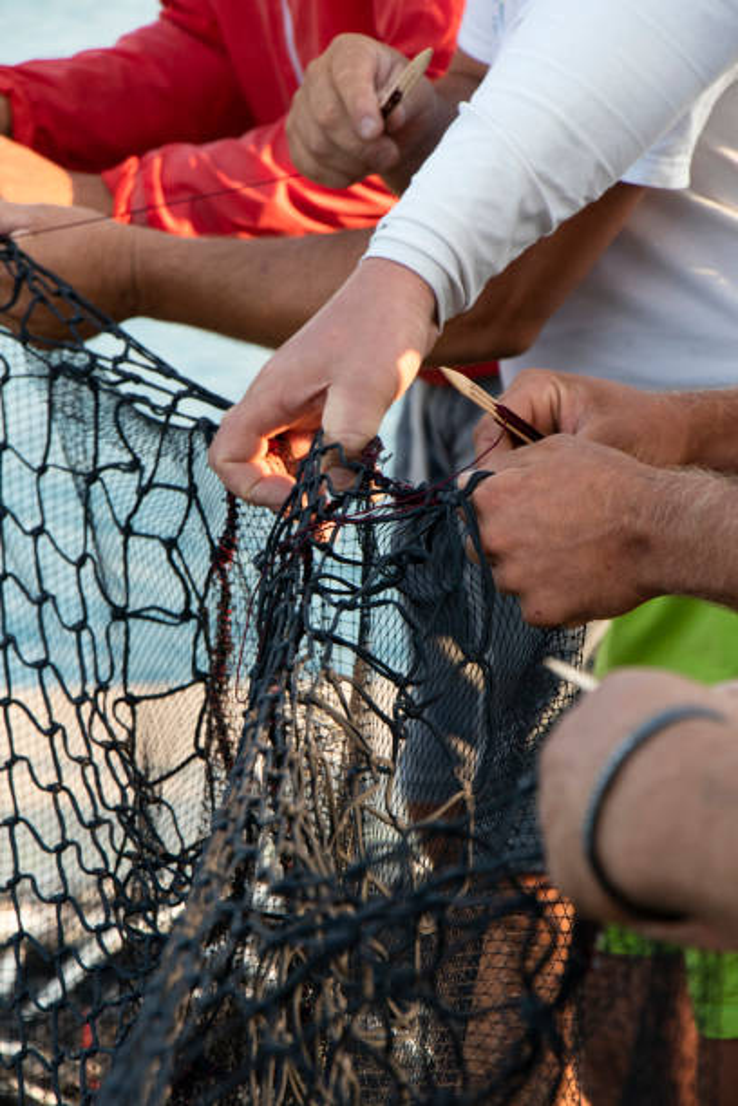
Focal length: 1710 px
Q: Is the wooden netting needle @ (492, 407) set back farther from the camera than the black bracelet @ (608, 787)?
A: yep
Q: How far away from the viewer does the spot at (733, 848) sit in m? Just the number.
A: 0.519
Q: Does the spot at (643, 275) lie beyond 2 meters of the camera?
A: nope
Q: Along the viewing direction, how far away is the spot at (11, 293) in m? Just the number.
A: 1.022
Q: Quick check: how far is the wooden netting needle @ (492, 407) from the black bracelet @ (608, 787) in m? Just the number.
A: 0.338
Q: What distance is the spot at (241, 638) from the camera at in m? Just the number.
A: 0.919
